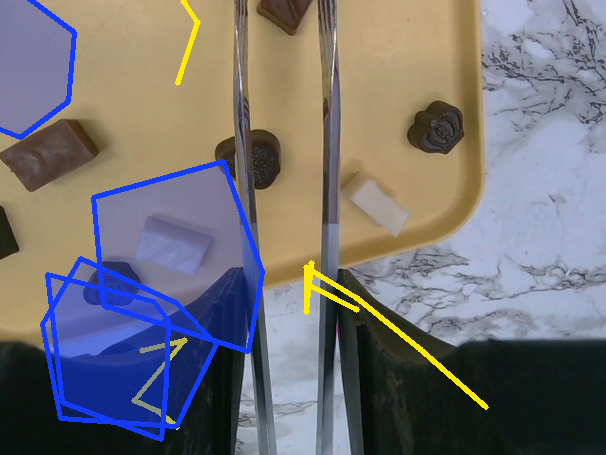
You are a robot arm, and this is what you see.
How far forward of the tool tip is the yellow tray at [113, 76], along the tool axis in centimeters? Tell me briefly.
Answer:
8.5cm from the fingertips.
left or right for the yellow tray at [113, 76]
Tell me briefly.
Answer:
Easy: left.
